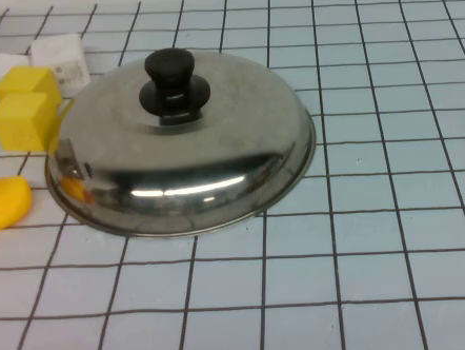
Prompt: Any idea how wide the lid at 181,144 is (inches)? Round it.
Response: 5 in.

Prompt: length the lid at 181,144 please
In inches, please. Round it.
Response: 8 in.

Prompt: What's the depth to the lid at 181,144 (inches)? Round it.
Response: 18 in.

